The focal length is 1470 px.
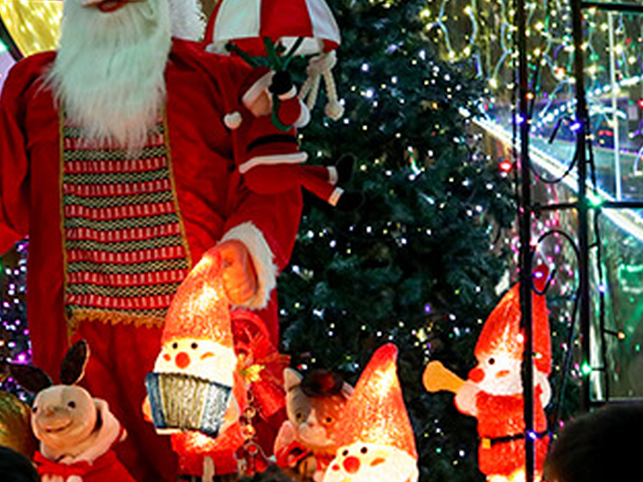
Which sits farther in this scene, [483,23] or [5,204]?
[483,23]

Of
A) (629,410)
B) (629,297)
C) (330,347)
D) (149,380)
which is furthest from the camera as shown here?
(629,297)

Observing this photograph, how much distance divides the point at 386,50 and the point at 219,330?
344 centimetres

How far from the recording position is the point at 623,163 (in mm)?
8827

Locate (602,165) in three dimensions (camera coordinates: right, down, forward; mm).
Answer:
(1664, -442, 8807)

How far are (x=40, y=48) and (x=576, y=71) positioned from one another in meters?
5.26

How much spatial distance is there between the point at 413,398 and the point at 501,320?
2796 millimetres

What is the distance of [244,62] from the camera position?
4.34 m

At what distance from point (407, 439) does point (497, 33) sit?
5.79 m

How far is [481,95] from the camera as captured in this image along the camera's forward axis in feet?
23.8

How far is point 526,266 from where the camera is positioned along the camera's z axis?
131 inches

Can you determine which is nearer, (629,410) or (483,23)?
(629,410)

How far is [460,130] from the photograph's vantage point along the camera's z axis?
7046 millimetres

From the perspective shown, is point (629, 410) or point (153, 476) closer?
point (629, 410)

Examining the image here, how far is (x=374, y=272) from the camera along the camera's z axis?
6535mm

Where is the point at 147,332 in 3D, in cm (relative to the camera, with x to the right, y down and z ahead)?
(-49, 26, 411)

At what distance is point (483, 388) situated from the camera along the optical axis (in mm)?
3885

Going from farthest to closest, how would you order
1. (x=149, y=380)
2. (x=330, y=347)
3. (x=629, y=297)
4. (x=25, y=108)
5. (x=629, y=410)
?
(x=629, y=297), (x=330, y=347), (x=25, y=108), (x=149, y=380), (x=629, y=410)

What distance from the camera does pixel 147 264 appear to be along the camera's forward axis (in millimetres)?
4144

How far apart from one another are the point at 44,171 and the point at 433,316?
9.68ft

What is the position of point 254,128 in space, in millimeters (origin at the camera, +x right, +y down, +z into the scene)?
(-186, -311, 4108)

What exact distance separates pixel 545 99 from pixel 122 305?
16.5 ft

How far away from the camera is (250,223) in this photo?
4043 millimetres
